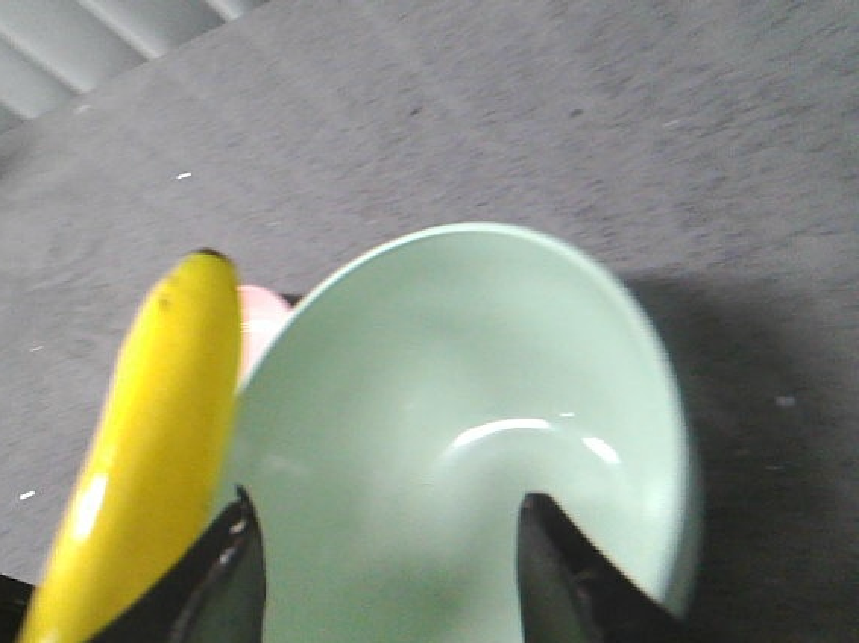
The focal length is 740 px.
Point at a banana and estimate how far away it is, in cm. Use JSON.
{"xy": [141, 499], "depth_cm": 17.6}
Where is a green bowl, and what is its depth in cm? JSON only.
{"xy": [472, 367], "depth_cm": 33.2}
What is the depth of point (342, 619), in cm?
30.4
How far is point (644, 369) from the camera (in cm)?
21.6
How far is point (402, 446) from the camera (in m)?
0.347
